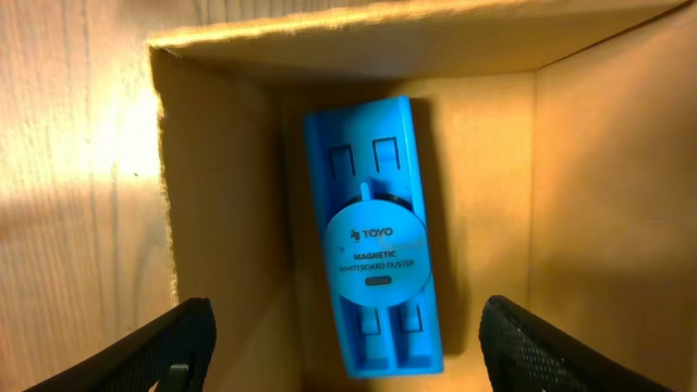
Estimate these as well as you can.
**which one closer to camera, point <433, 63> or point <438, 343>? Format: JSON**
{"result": "point <433, 63>"}

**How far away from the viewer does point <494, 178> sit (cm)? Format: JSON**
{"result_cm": 18.1}

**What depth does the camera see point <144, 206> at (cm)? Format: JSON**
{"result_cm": 21.6}

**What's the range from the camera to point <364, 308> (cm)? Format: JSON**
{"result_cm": 18.4}

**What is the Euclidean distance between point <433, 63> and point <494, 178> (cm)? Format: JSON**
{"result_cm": 7.4}

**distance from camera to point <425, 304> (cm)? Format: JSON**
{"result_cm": 17.4}

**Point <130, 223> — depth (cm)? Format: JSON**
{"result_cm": 22.0}

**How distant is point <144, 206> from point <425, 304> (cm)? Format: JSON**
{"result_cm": 17.5}

